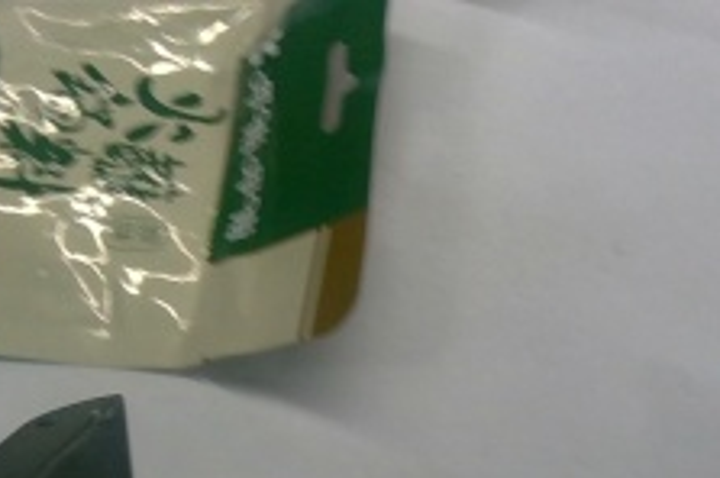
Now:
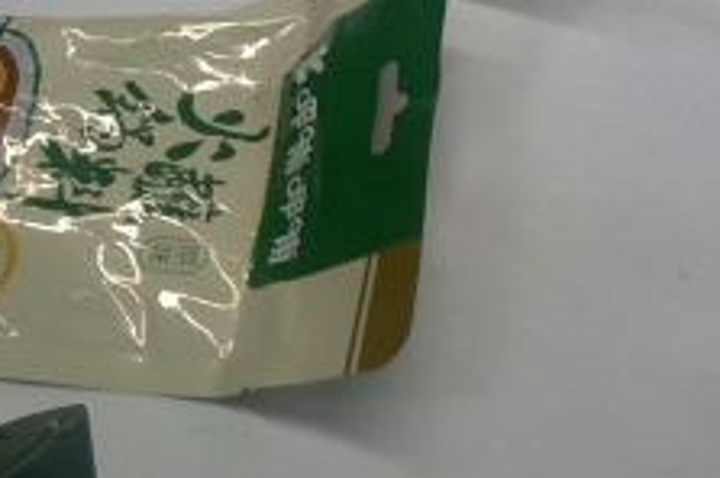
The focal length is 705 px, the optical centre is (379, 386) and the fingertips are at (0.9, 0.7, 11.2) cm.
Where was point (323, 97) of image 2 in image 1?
[278, 81]
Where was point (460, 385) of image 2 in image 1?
[408, 351]
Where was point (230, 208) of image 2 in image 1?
[190, 188]
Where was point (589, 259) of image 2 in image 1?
[530, 236]
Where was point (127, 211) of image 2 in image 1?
[88, 191]
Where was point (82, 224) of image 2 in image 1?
[43, 203]
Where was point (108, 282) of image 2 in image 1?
[69, 259]
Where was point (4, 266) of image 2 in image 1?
out of view
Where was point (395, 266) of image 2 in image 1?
[343, 238]
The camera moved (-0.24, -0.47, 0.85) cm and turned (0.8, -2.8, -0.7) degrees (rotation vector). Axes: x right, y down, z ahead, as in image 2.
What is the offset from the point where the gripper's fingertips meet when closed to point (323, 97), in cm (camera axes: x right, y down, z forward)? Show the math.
In image 1: (278, 81)
Lens distortion: small
Corrected for the turn = (278, 81) rotated by (-0.8, 2.8, 0.7) degrees = (317, 93)
Parallax in x = 317 − 323 = -6 px, too small to triangulate
Depth by eye ≈ 16.6 cm
Right of the camera = (x − centre x) × depth ÷ focal length = (323 − 379) × 16.6 ÷ 705 = -1.3 cm
Down from the camera = (y − centre y) × depth ÷ focal length = (97 − 386) × 16.6 ÷ 705 = -6.8 cm
From the fingertips = (right, down, depth) − fingertips = (-1.3, -6.8, 16.6) − (0.9, 0.7, 11.2) = (-2.2, -7.5, 5.4) cm
Between the fingers? no
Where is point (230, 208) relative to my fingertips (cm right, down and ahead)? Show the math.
In image 1: (190, 188)
Lens distortion: small
Corrected for the turn = (190, 188) rotated by (-0.8, 2.8, 0.7) degrees = (229, 199)
Parallax in y = 199 − 208 = -9 px, too small to triangulate
Depth by eye ≈ 17.1 cm
Right of the camera = (x − centre x) × depth ÷ focal length = (230 − 379) × 17.1 ÷ 705 = -3.6 cm
Down from the camera = (y − centre y) × depth ÷ focal length = (208 − 386) × 17.1 ÷ 705 = -4.3 cm
From the fingertips = (right, down, depth) − fingertips = (-3.6, -4.3, 17.1) − (0.9, 0.7, 11.2) = (-4.5, -5.0, 5.9) cm
Between the fingers? no
